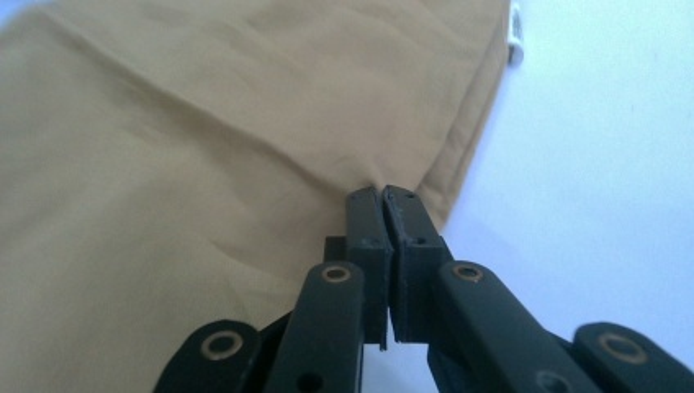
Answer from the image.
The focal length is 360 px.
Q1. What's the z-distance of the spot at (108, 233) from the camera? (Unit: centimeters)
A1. Approximately 11.0 centimeters.

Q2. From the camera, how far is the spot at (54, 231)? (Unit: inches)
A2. Its depth is about 4.3 inches.

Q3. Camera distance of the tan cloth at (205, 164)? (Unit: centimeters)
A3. That's 13.2 centimeters.

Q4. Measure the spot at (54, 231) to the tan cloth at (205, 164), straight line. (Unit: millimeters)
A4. 50 millimeters or so.

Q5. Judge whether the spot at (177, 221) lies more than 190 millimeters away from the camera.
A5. no

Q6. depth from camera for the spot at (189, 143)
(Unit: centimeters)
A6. Roughly 13.6 centimeters.

